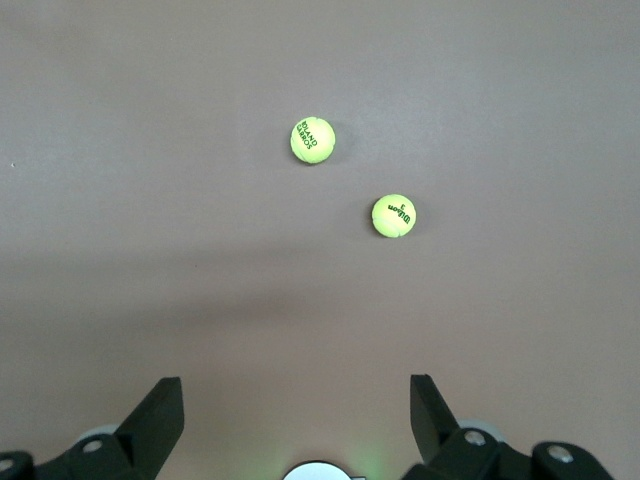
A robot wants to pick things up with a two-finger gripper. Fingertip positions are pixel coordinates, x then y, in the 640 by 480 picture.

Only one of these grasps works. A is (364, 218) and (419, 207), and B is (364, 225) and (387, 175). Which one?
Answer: A

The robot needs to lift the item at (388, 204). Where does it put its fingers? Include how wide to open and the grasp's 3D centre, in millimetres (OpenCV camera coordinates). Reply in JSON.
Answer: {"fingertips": [[379, 239], [405, 190]], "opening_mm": 86, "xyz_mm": [111, -42, 614]}

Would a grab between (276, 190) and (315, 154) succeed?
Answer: No

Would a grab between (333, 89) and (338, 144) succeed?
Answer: No

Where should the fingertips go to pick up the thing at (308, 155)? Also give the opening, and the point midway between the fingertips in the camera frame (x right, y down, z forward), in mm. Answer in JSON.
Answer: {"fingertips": [[286, 148], [340, 135]], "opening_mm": 86, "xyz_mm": [-14, -154, 597]}

